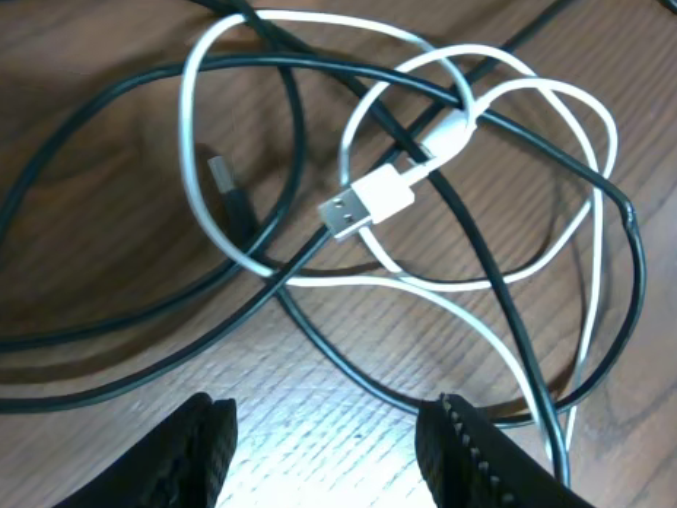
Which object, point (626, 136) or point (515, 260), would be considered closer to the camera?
point (515, 260)

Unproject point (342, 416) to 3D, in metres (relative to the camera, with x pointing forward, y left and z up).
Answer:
(0.175, -0.001, -0.060)

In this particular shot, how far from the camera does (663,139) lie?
0.233 m

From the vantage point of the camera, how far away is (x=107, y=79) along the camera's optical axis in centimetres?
15.8

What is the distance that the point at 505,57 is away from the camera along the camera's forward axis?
0.191 meters

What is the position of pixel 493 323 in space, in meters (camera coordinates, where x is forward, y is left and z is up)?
(0.198, -0.064, -0.029)

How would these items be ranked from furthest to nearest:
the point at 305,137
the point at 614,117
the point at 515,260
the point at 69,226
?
the point at 614,117, the point at 515,260, the point at 305,137, the point at 69,226

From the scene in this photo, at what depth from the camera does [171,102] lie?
0.164 m

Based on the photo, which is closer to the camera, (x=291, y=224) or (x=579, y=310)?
(x=291, y=224)

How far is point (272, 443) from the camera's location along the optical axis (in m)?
0.167

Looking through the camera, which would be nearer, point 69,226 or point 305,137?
point 69,226

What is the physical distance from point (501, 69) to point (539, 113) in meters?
0.026

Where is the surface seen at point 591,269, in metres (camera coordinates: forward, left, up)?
(0.214, -0.113, -0.007)

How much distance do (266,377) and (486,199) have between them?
115mm

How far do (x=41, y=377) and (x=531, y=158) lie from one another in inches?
8.09

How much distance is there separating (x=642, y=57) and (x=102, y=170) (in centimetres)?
24.9

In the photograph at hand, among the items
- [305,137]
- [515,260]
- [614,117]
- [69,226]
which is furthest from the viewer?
[614,117]

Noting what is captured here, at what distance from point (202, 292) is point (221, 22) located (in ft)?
0.305

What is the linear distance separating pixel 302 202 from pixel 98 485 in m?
0.127

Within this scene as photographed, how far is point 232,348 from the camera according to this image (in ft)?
0.541

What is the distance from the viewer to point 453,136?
15.8 centimetres

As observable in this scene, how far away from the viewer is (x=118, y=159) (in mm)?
158

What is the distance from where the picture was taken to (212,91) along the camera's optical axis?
6.64 inches
